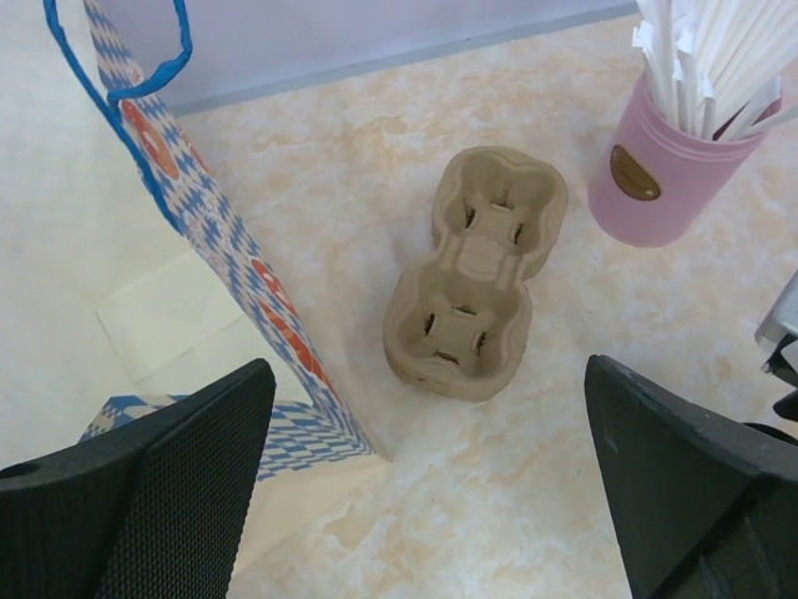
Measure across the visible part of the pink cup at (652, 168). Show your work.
Real span: about 9.4 cm
Edges: (610, 148), (712, 197)
Span in the image = sqrt((712 - 610)^2 + (197 - 148)^2) = 113 px
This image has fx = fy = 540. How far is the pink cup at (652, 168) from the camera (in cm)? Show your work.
Distance from the camera = focal length * real span / span in the image = 540 * 9.4 / 113 = 44.9 cm
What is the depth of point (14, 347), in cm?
31.2
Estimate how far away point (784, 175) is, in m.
0.555
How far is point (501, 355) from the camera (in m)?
0.400
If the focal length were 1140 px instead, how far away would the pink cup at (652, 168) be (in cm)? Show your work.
Distance from the camera = focal length * real span / span in the image = 1140 * 9.4 / 113 = 94.8 cm
